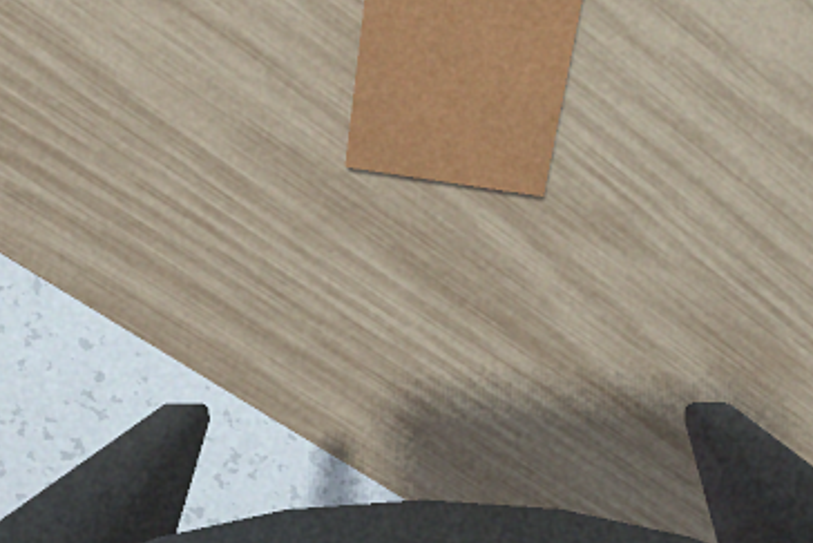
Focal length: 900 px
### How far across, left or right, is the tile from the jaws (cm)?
right by 0.2 cm

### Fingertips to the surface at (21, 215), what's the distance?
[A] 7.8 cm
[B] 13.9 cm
B

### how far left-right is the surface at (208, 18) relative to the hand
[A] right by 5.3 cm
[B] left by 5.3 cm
B

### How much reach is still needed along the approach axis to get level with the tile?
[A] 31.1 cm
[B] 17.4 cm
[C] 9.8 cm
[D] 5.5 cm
C

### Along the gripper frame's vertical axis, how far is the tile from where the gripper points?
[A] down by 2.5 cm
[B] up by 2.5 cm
B

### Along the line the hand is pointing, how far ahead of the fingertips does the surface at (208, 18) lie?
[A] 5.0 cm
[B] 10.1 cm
B

